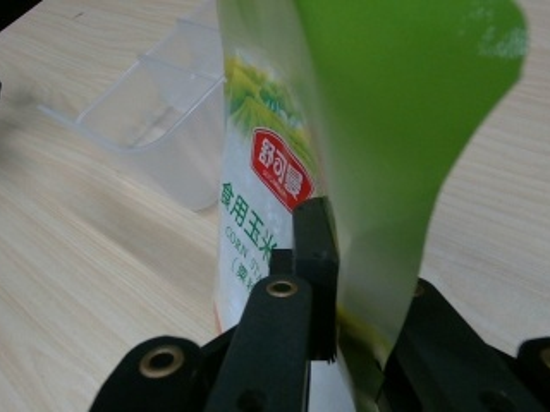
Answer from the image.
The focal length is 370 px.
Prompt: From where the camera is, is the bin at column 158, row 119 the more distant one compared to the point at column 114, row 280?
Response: yes

